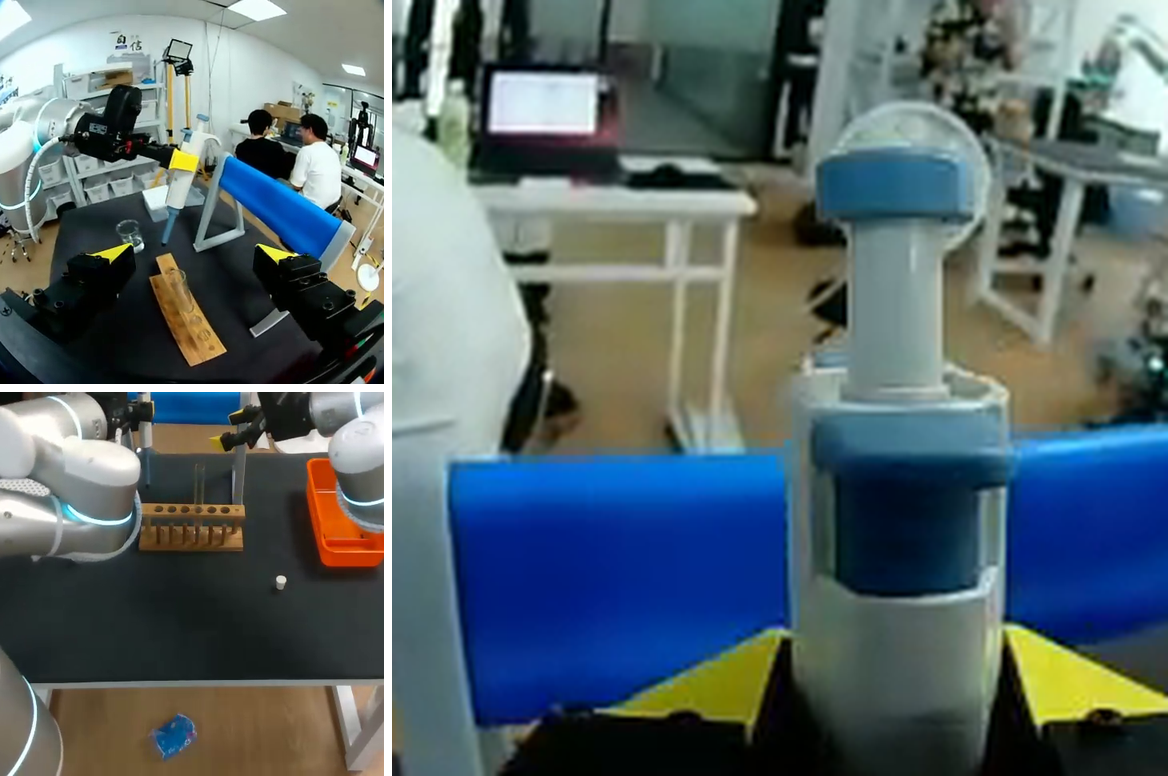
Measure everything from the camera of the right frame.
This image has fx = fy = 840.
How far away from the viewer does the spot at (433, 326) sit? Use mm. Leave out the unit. 1058
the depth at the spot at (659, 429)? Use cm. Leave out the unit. 239.7
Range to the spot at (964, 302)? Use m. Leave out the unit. 3.596
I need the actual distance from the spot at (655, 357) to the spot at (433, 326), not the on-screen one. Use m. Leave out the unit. 1.771
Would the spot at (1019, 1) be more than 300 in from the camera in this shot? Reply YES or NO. NO.
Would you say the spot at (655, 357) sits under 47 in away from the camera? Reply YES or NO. NO.
